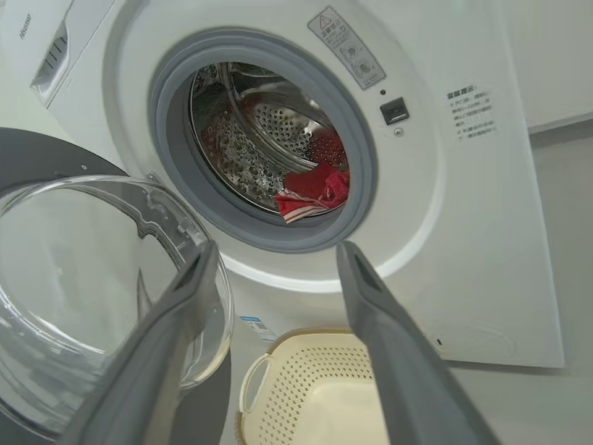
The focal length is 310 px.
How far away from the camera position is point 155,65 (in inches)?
14.10

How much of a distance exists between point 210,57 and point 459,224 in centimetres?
31.3

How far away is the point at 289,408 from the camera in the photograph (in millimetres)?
545

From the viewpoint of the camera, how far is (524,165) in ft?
0.900

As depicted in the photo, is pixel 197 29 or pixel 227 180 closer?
pixel 197 29

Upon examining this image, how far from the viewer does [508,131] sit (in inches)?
10.29

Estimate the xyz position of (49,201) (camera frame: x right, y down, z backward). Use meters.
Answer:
(-0.233, -0.021, -0.262)

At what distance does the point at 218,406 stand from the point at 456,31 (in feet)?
1.503

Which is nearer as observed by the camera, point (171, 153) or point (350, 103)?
point (350, 103)

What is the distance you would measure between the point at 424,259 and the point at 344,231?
0.100 metres

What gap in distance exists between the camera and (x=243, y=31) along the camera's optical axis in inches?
11.65

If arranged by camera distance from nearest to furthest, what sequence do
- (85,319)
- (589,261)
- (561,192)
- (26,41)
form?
(85,319)
(26,41)
(589,261)
(561,192)

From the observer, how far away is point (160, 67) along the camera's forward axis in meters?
0.357

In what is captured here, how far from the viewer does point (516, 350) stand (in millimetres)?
433

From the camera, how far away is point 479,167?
0.288 m

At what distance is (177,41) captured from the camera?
326mm

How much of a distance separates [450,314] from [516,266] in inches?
4.69

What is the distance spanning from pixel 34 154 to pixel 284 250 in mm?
339

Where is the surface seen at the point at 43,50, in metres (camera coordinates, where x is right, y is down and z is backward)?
(-0.350, -0.241, -0.391)

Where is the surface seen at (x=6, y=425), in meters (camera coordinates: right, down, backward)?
(-0.196, 0.137, -0.168)

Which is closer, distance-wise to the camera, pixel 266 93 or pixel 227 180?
pixel 227 180

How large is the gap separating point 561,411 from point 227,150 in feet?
2.360

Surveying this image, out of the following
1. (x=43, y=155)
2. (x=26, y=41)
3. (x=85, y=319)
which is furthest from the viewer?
(x=26, y=41)
